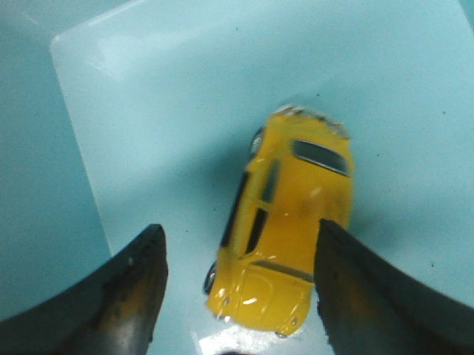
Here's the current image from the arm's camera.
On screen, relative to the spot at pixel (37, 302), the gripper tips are higher.
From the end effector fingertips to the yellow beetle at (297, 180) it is 0.049 m.
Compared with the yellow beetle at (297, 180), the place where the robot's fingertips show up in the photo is lower.
